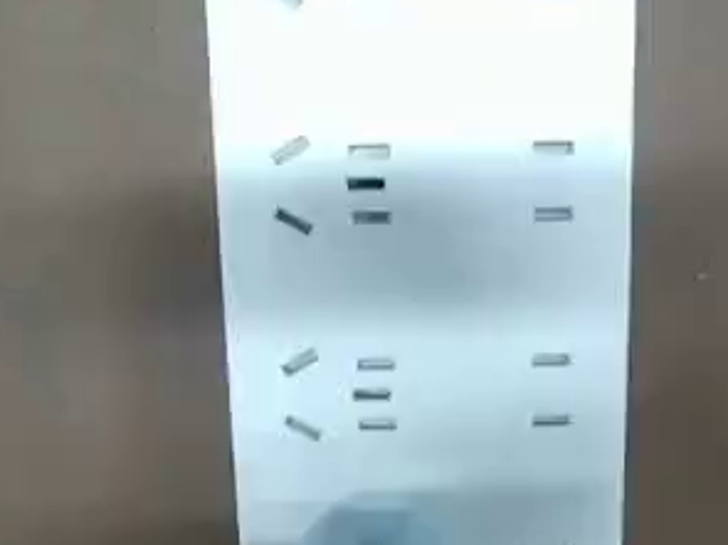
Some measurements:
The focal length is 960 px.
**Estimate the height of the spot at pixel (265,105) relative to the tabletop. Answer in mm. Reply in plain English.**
Its height is 21 mm.

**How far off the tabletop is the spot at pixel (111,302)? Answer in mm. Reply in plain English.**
It's 0 mm up.

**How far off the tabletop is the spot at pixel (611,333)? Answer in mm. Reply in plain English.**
It's 22 mm up.

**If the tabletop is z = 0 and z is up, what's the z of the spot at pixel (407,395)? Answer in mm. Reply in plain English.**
Its height is 22 mm.

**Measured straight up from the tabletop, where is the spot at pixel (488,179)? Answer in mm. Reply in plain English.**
It's 22 mm up.

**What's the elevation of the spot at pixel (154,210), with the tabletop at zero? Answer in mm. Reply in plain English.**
Its height is 0 mm.

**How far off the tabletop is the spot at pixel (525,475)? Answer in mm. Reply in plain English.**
Its height is 23 mm.

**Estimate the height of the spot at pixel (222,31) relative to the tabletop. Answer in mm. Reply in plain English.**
Its height is 21 mm.

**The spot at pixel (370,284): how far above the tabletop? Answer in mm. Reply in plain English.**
Its height is 22 mm.

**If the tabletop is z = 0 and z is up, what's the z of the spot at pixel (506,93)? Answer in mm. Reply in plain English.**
It's 22 mm up.

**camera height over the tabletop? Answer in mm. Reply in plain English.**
The camera is at 205 mm.

